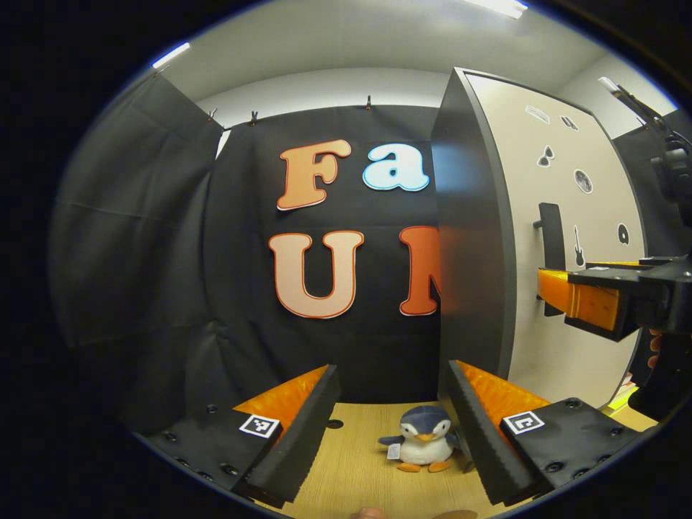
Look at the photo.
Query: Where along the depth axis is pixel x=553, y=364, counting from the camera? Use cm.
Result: 19.1 cm
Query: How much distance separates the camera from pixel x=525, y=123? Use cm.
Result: 21.5 cm
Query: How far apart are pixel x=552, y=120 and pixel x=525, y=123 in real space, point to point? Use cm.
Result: 8.1 cm
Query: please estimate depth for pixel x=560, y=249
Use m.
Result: 0.178 m
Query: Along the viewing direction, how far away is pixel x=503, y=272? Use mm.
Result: 229 mm
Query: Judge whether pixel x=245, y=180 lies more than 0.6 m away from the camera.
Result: Yep
